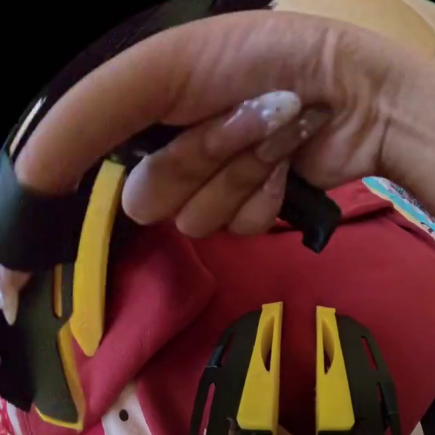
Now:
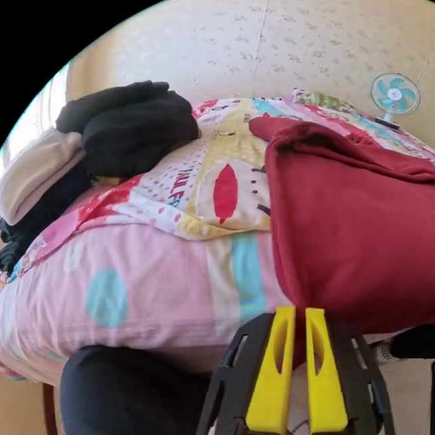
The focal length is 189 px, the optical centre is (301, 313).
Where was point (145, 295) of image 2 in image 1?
out of view
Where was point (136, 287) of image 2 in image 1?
out of view
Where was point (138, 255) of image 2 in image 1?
out of view
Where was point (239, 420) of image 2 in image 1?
on the gripper
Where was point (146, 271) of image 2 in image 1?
out of view
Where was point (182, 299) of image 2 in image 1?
out of view
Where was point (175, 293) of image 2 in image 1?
out of view
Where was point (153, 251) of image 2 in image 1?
out of view
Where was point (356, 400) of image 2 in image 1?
on the gripper
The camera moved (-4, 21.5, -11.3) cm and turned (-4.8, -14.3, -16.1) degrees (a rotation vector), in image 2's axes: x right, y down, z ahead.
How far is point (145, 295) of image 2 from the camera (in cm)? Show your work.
Same point in image 1: out of view, so can't triangulate
Estimated depth ≈ 18.4 cm
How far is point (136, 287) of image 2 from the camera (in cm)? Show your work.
Same point in image 1: out of view, so can't triangulate
Estimated depth ≈ 17.9 cm
